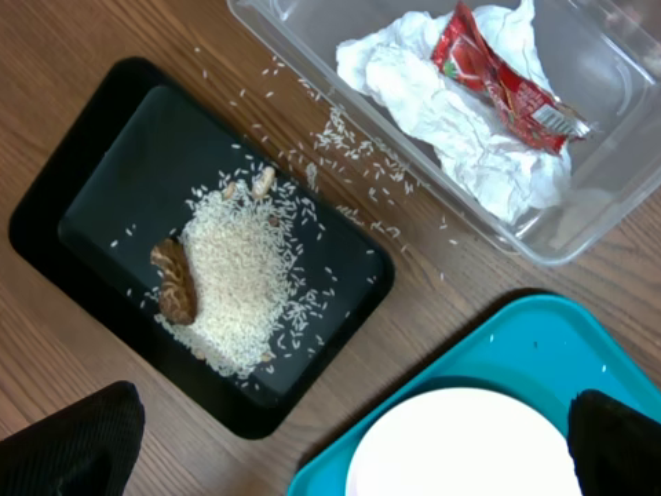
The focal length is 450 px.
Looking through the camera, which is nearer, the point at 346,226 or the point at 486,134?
the point at 486,134

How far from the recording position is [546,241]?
1.033 ft

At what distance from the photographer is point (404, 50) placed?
0.310 metres

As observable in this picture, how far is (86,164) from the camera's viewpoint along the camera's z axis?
39.2cm

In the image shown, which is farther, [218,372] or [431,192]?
[218,372]

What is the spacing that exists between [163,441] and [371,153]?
308 mm

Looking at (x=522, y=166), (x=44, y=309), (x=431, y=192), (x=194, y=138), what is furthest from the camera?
(x=44, y=309)

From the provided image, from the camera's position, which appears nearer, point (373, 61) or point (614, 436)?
point (614, 436)

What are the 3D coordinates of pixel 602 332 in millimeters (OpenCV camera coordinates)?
(207, 64, 324)

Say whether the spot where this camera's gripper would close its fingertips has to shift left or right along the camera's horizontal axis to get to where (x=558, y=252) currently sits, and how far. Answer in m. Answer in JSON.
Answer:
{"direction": "right", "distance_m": 0.142}

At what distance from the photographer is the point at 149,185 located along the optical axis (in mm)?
388

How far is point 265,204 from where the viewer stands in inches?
14.69

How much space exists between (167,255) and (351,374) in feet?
0.590

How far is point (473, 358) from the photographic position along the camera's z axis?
13.90 inches

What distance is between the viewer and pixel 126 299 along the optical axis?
39.5 cm

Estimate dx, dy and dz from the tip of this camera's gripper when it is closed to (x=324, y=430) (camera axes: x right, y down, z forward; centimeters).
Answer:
(-1.0, 12.0, 28.3)

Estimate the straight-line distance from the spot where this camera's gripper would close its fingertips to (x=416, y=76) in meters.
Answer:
0.268

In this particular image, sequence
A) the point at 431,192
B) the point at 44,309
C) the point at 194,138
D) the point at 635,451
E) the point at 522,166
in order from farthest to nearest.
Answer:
the point at 44,309 → the point at 194,138 → the point at 431,192 → the point at 522,166 → the point at 635,451

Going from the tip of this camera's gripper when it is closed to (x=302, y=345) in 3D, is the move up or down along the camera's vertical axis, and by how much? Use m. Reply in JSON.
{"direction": "down", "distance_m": 0.047}

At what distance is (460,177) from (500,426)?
20.1cm

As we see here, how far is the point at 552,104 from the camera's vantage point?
0.966 feet

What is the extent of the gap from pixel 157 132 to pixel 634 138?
378 mm

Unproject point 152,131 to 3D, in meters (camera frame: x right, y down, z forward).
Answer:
(-0.149, -0.098, 0.385)

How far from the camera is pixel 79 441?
7.7 centimetres

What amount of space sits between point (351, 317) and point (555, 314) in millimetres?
162

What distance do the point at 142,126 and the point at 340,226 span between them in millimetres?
188

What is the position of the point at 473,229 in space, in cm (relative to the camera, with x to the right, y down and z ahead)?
(11.4, -1.5, 35.1)
